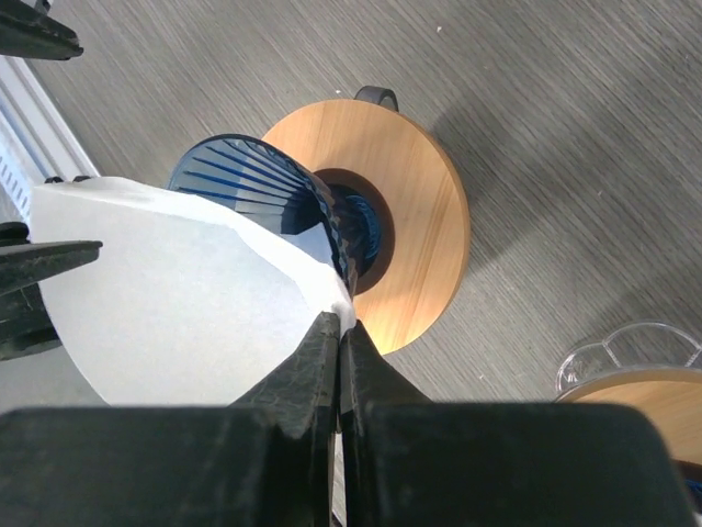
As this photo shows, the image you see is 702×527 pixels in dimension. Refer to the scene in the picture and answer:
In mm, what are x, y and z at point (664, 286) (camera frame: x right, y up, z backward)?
(162, -12, -244)

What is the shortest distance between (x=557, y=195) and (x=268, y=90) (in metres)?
0.206

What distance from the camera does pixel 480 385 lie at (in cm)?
29.9

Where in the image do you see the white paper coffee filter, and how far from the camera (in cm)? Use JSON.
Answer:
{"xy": [176, 295], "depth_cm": 15.2}

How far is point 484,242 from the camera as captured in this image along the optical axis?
0.927 feet

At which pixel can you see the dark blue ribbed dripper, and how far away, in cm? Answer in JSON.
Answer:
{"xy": [263, 181], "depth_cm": 19.7}

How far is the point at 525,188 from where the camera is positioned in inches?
10.52

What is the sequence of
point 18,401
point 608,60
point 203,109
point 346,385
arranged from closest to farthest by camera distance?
point 346,385 < point 608,60 < point 203,109 < point 18,401

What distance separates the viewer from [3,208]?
0.514m

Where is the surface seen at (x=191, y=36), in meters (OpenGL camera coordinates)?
(-0.121, 0.172, -0.358)

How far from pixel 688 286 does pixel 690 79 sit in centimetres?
10.0

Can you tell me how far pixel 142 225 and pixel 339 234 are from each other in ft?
0.208

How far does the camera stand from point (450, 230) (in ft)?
0.639

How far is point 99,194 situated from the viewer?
0.154m

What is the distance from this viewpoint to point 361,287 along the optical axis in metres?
0.217

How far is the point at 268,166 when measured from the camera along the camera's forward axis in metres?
0.183

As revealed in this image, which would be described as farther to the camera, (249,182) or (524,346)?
(524,346)

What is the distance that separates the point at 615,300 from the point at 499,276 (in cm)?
6.2

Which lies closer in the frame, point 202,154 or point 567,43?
point 202,154
